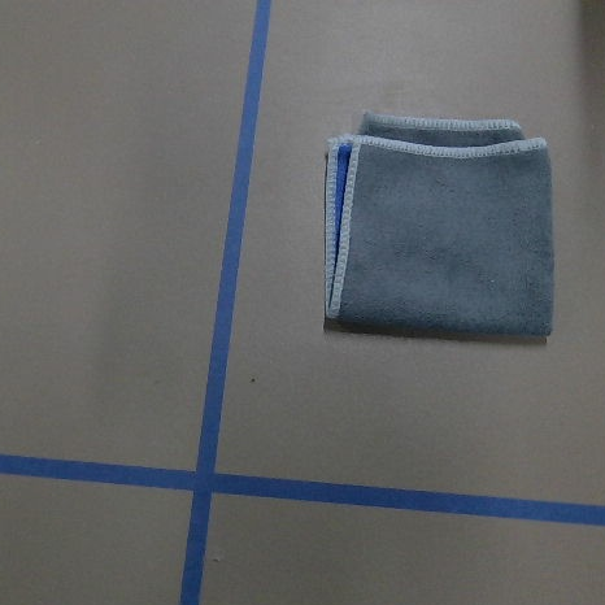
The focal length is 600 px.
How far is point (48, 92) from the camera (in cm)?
39.6
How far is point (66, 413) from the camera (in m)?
0.334
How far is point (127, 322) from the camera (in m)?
0.348
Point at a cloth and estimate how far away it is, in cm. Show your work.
Location: (445, 221)
Opposite edges: (326, 222), (552, 231)
Span in pixels = sqrt((552 - 326)^2 + (231 - 222)^2) = 226 px
Actual span: about 12.7 cm
Distance = focal length * actual span / span in pixels = 600 * 12.7 / 226 = 33.7 cm
